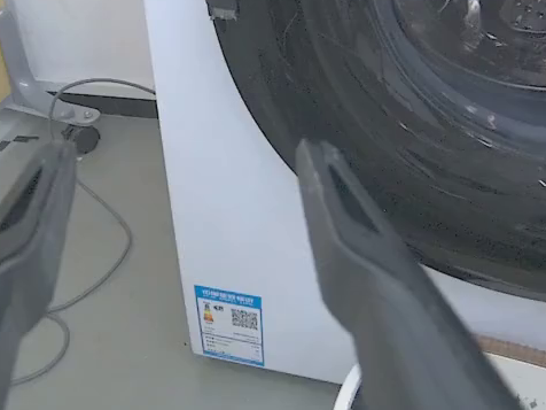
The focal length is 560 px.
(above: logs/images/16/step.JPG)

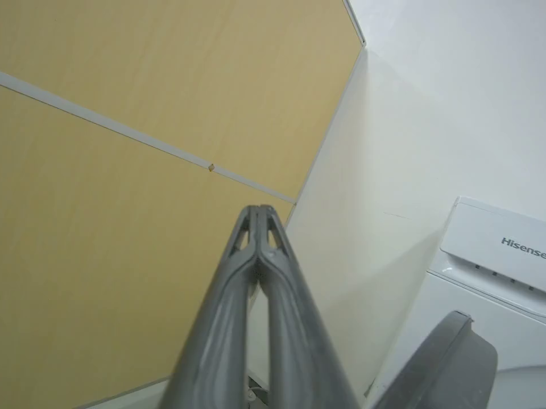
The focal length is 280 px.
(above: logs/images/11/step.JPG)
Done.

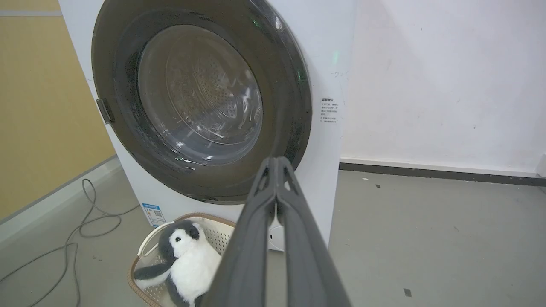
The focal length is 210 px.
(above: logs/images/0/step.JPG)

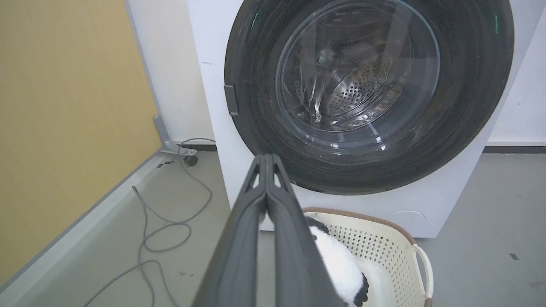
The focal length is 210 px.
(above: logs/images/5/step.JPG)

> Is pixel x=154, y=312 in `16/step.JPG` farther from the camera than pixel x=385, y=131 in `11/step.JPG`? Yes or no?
no
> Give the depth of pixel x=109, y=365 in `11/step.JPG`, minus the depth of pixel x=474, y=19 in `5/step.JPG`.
41.5 cm
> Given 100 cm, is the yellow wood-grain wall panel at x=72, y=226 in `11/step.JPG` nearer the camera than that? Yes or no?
yes
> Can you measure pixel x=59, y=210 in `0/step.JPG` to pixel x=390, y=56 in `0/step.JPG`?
151.5 cm
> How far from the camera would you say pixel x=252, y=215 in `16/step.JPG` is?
50.3 cm
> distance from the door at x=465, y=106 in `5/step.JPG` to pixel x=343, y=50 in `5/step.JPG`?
24.6 cm
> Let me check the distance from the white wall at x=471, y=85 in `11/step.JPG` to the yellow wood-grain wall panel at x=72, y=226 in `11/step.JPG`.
119.8 cm
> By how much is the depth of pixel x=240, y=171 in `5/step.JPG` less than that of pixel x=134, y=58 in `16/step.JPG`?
48.8 cm
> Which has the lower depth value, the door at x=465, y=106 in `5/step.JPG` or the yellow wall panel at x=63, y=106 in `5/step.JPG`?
the door
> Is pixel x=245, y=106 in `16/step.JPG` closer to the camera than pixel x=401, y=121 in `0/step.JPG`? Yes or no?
yes
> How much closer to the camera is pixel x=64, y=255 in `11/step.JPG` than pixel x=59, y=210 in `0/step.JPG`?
36.3 cm
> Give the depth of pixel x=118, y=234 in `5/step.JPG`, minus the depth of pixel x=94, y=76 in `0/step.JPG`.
29.7 cm
